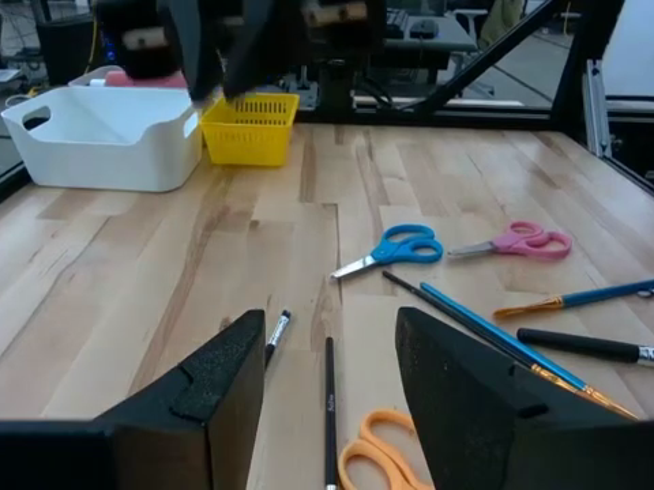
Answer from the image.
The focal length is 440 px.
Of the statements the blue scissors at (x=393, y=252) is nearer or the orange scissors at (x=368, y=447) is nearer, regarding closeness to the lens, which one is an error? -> the blue scissors is nearer
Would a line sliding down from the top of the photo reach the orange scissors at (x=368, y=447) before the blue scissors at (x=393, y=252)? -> no
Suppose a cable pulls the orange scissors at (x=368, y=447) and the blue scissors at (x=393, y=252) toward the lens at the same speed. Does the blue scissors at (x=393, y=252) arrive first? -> no
